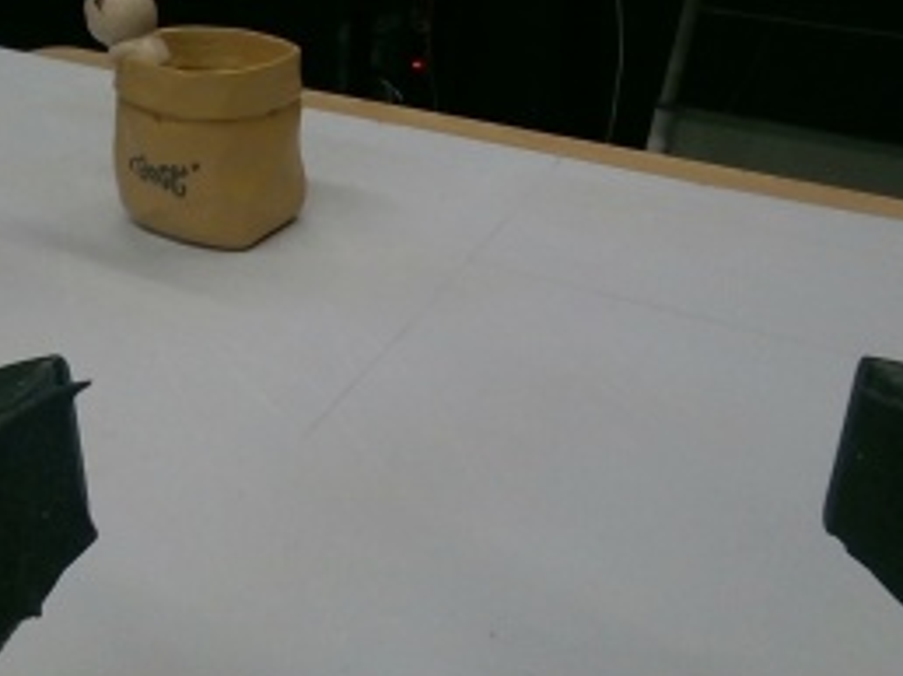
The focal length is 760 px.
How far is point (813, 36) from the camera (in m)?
1.439
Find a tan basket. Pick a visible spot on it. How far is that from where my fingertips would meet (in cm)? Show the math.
Where the fingertips would meet: pixel (450, 405), depth ≈ 11.2 cm
Tan basket: pixel (208, 166), depth ≈ 30.8 cm
Forward = object depth − fingertip depth = 30.8 − 11.2 = 19.6 cm
Right of the fingertips ≈ -8.3 cm
Down from the fingertips ≈ -8.5 cm
Total distance = √(forward² + right² + down²) = √(19.6² + (-8.3)² + (-8.5)²) = 22.9 cm
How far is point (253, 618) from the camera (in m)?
0.179
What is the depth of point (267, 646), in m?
0.172
